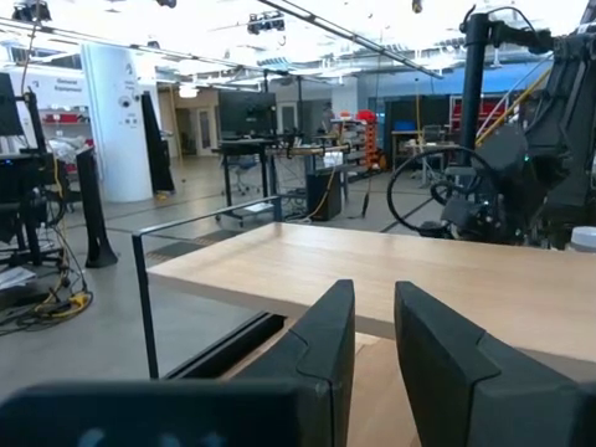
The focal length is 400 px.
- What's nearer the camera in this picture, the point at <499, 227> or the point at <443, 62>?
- the point at <499, 227>
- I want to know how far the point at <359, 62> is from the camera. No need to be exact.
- 4.3 m
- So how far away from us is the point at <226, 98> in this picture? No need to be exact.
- 3.6 m
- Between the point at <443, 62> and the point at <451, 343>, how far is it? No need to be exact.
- 4.7 m
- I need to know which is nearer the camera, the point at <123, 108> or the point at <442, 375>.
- the point at <442, 375>
